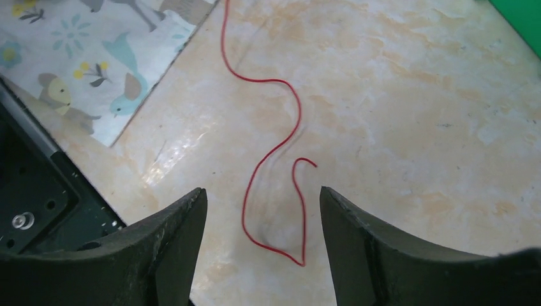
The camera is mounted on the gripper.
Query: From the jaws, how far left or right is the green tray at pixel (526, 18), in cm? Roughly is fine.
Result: right 20 centimeters
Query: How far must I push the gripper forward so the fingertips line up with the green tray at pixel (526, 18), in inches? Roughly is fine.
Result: 5 inches
